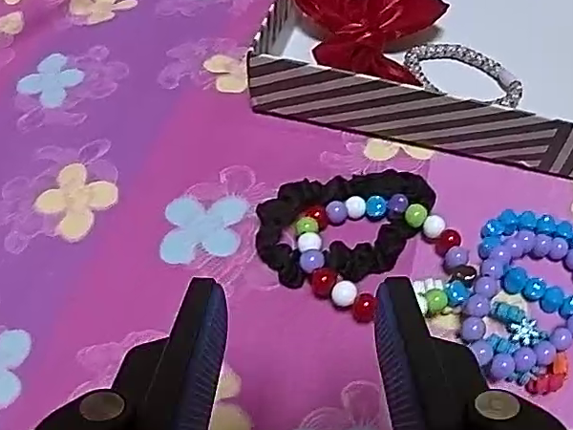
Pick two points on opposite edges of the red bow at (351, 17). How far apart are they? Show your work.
Actual size ≈ 6.8 cm
Edges: (296, 5), (418, 32)
Apparent size = √((418 - 296)² + (32 - 5)²) = 125 px
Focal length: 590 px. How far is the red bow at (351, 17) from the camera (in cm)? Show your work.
Depth = focal length × actual size / apparent size = 590 × 6.8 / 125 = 32.1 cm
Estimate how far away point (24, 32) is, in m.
0.33
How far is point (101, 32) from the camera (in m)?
0.34
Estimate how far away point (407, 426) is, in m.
0.09
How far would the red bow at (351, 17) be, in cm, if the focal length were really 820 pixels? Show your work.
Depth = focal length × actual size / apparent size = 820 × 6.8 / 125 = 44.6 cm
